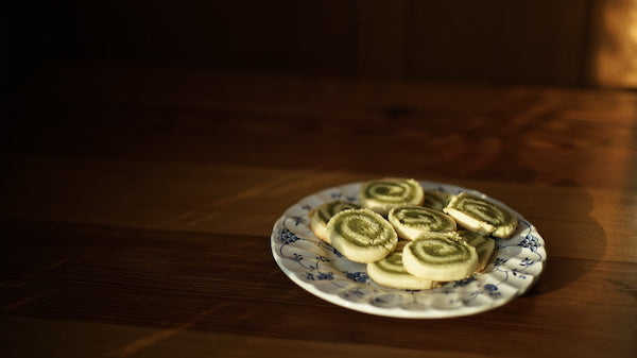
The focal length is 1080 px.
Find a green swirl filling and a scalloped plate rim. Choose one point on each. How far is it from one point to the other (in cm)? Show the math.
Green swirl filling: at (441, 251), depth ~ 80.9 cm
Scalloped plate rim: at (436, 291), depth ~ 80.1 cm
Offset across the image ~ 3.0 cm
Depth offset = 80.9 - 80.1 = 0.8 cm
Straight-line distance = sqrt(offset across the image**2 + depth offset**2) = sqrt(3.0**2 + 0.8**2) = 3.1 cm
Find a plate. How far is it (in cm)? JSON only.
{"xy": [402, 303], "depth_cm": 78.1}
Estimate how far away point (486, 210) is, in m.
0.88
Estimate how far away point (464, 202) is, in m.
0.89
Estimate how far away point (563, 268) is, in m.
0.86
